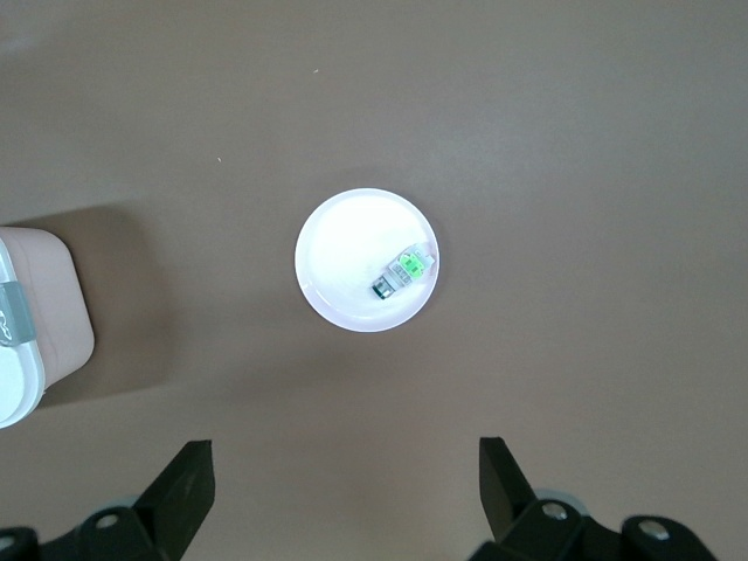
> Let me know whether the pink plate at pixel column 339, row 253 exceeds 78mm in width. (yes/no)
Yes.
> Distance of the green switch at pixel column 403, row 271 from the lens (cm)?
57.0cm.
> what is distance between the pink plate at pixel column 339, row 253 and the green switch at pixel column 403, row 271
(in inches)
3.4in.
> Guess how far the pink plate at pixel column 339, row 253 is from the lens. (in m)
0.588m.
